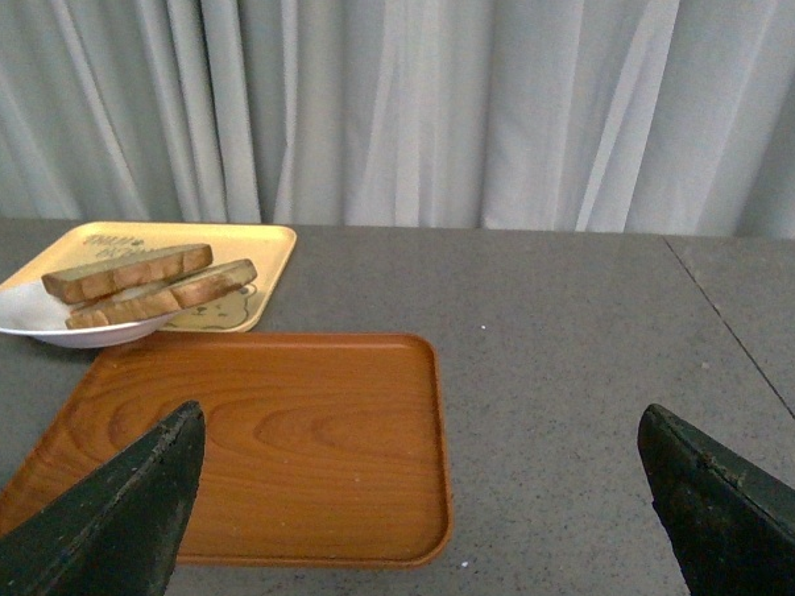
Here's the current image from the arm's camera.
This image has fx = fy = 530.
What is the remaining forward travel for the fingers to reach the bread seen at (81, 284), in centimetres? 30.7
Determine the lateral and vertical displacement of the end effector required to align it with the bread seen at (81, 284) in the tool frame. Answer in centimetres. 25.7 to the left / 13.7 down
